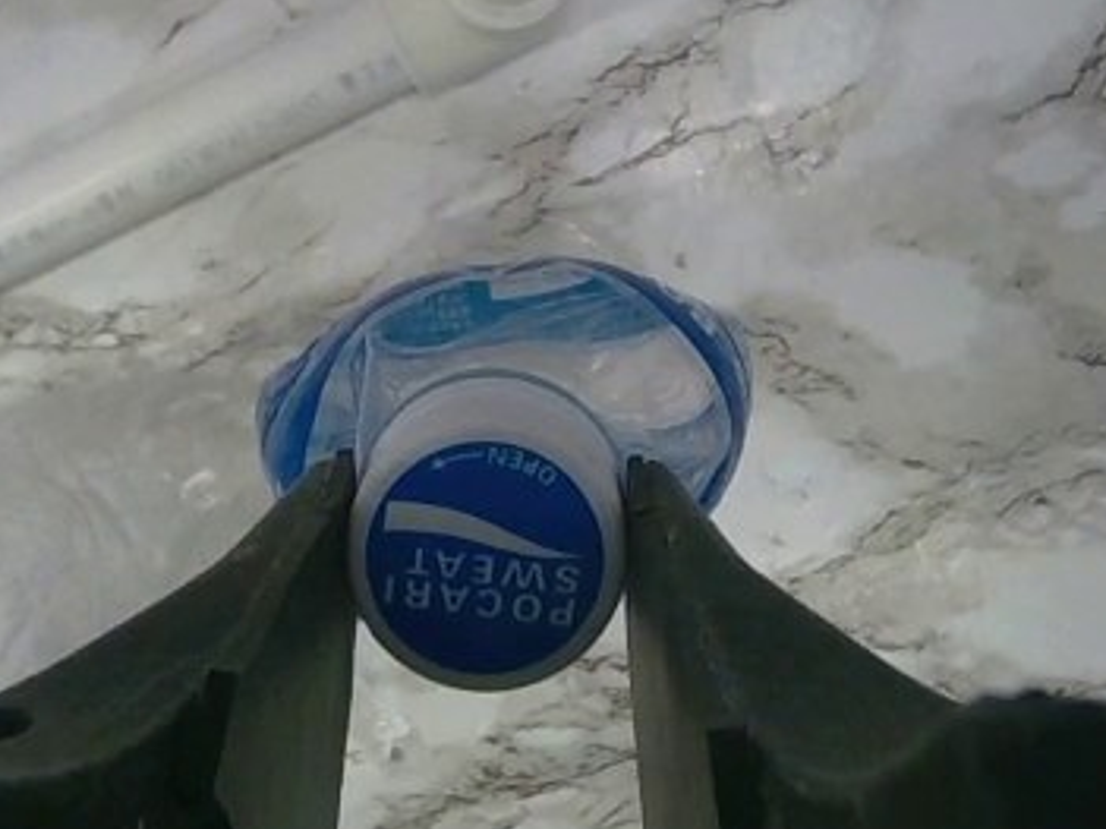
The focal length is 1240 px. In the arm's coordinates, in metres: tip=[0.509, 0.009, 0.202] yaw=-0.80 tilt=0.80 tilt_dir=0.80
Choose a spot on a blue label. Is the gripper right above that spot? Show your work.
Blue label: pixel (483, 540)
Where the gripper would land: (503, 492)
Error right in the picture ≈ -0.001 m
Error up in the picture ≈ -0.001 m
Picture right, in the arm's axes = (cos(yaw), sin(yaw)) = (cos(-0.80), sin(-0.80)) = (0.697, -0.717)
Picture up, in the arm's axes = (-sin(yaw), cos(yaw)) = (0.717, 0.697)
Move = error right × picture right + error up × picture up = -0.001 × (0.697, -0.717) + (-0.001) × (0.717, 0.697) = (-0.001, 0.000) m
New position = tip + move = (0.509, 0.009) + (-0.001, 0.000) = (0.508, 0.009) m
Distance to move = √((-0.001)² + 0.000²) = 0.001 m
Lined up (within 0.02 m)? 0.001 < 0.02, so yes
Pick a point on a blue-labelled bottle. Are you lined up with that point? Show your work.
Blue-labelled bottle: pixel (489, 392)
Where the gripper would land: (503, 492)
Error right in the picture ≈ -0.001 m
Error up in the picture ≈ 0.013 m
Picture right, in the arm's axes = (cos(yaw), sin(yaw)) = (cos(-0.80), sin(-0.80)) = (0.697, -0.717)
Picture up, in the arm's axes = (-sin(yaw), cos(yaw)) = (0.717, 0.697)
Move = error right × picture right + error up × picture up = -0.001 × (0.697, -0.717) + 0.013 × (0.717, 0.697) = (0.009, 0.010) m
New position = tip + move = (0.509, 0.009) + (0.009, 0.010) = (0.518, 0.019) m
Distance to move = √(0.009² + 0.010²) = 0.013 m
Lined up (within 0.02 m)? 0.013 < 0.02, so yes
